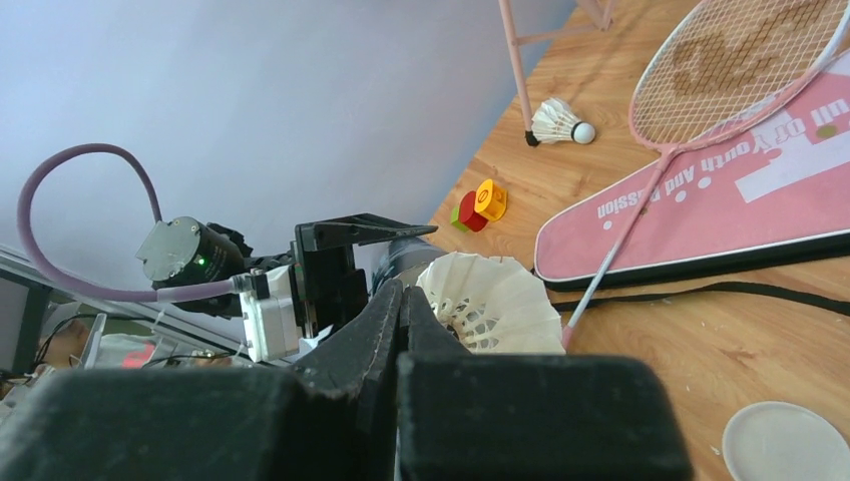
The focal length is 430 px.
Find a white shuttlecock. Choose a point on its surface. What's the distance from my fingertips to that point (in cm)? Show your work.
Where the fingertips would meet: at (403, 290), depth: about 14.9 cm
White shuttlecock: at (558, 125), depth: about 59.0 cm
Ahead = object depth - fingertip depth = 59.0 - 14.9 = 44.1 cm
Right of the fingertips: about 19.6 cm
Down from the fingertips: about -17.3 cm
Distance = sqrt(ahead^2 + right^2 + down^2) = sqrt(44.1^2 + 19.6^2 + (-17.3)^2) = 51.3 cm
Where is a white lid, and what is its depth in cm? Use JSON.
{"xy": [783, 445], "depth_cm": 27.3}
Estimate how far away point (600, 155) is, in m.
0.549
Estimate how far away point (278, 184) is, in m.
0.788
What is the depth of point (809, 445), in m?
0.264
